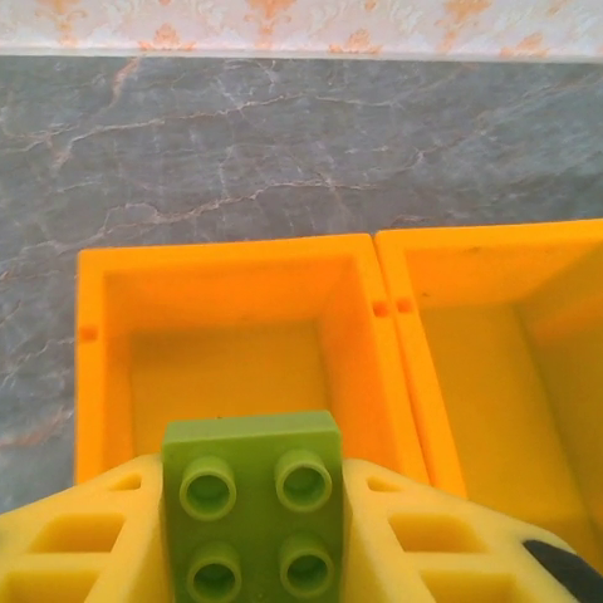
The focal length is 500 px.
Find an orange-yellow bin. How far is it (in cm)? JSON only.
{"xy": [228, 329], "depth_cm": 25.8}
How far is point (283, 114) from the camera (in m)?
0.33
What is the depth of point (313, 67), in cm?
35.0
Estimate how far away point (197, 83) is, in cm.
33.3
